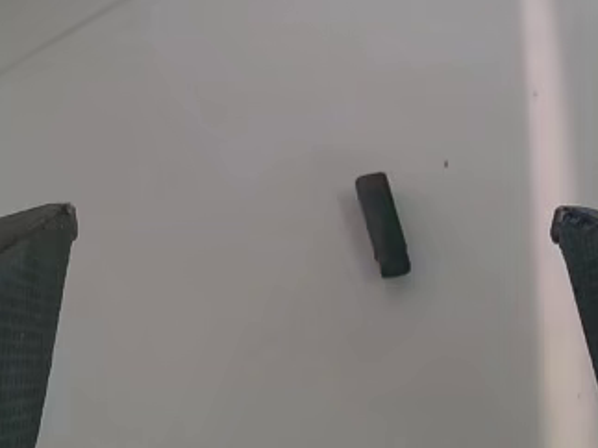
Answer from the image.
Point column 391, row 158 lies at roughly 24 cm from the camera.
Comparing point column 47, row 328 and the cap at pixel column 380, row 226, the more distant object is the cap at pixel column 380, row 226.
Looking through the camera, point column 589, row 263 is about 10 cm away.
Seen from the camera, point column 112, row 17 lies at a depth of 30 cm.
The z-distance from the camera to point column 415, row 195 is 23 cm.
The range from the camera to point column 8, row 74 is 29 cm.
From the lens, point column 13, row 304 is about 8 cm away.
